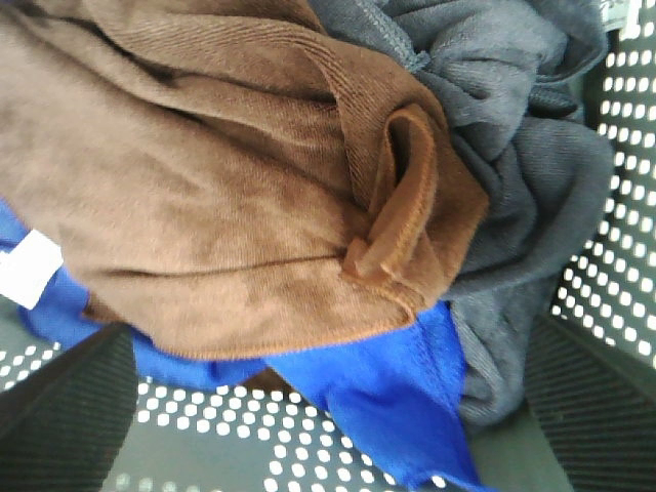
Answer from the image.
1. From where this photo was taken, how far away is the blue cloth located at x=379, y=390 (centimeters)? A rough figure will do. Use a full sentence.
The blue cloth located at x=379, y=390 sits 25 cm from the camera.
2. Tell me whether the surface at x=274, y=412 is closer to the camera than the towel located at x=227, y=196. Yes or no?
No.
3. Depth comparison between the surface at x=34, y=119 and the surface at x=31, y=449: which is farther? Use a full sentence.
Between the surface at x=31, y=449 and the surface at x=34, y=119, the one that lies farther from the camera is the surface at x=34, y=119.
